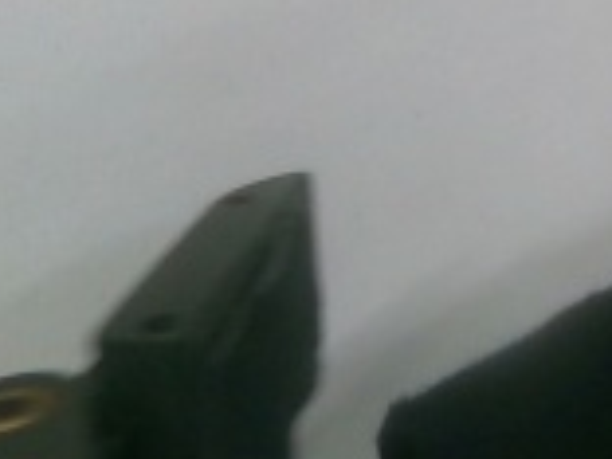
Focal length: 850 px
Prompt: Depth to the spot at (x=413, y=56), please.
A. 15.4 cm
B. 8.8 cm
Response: A. 15.4 cm

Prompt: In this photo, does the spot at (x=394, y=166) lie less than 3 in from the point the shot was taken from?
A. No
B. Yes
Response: A. No

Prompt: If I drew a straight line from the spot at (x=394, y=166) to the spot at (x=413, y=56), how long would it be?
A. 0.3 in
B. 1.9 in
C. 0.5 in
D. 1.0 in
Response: D. 1.0 in

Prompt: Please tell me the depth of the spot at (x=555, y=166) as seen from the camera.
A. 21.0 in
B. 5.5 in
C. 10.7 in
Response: B. 5.5 in

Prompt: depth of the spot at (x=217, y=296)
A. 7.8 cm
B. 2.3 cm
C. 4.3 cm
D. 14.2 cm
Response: A. 7.8 cm

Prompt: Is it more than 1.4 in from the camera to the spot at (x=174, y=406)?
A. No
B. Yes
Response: B. Yes

